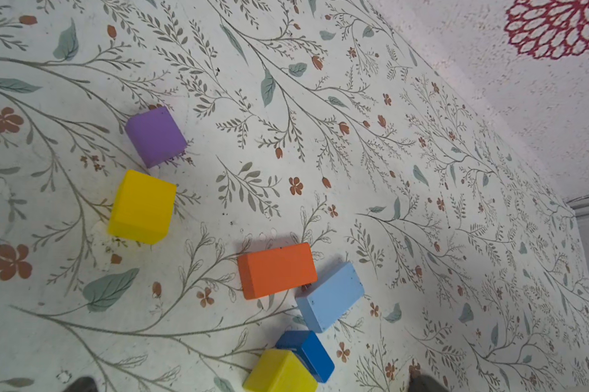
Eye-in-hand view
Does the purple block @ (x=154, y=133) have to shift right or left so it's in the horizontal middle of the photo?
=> Right.
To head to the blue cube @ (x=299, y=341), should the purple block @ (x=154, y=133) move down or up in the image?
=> Down.
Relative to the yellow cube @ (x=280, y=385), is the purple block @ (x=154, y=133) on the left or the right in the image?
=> Left.
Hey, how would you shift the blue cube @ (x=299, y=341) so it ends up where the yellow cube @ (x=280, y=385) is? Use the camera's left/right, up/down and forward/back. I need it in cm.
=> 1.5 cm to the left, 1.6 cm down, 2.3 cm back.
